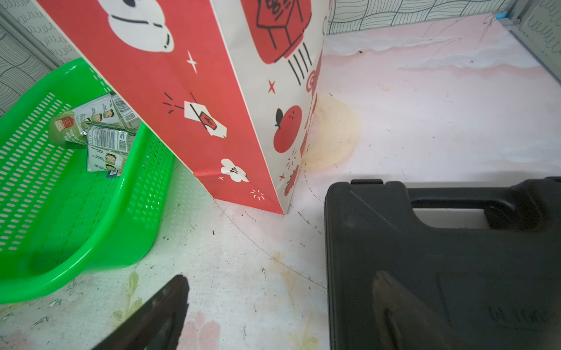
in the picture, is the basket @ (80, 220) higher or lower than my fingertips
Higher.
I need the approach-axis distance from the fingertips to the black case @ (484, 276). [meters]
Roughly 0.027 m.
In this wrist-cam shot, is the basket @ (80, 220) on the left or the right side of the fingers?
Left.
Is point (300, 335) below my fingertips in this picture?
Yes.
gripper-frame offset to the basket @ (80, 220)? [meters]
Left by 0.292 m, then down by 0.102 m, then forward by 0.162 m.
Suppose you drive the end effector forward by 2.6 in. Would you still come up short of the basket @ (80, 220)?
Yes.
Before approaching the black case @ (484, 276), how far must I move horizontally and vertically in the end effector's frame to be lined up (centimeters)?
Right by 13.8 cm, then down by 3.0 cm.
